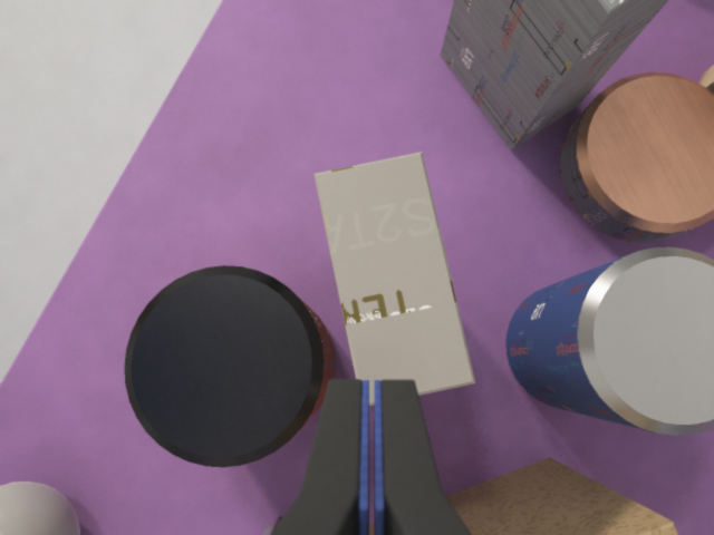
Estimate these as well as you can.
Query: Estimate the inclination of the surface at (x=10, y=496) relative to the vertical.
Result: 27 degrees
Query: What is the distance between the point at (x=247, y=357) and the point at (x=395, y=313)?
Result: 68 mm
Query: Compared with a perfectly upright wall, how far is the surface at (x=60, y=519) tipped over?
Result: 13 degrees
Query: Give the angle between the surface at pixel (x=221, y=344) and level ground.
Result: 0 degrees
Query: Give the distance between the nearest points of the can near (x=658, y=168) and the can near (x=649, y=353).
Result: 31 mm
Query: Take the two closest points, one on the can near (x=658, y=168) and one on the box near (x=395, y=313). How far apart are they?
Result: 96 mm
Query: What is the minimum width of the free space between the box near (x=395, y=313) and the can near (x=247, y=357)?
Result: 10 mm
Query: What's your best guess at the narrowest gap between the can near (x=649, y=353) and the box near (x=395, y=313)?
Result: 43 mm
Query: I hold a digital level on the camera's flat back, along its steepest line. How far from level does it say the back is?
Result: 8 degrees
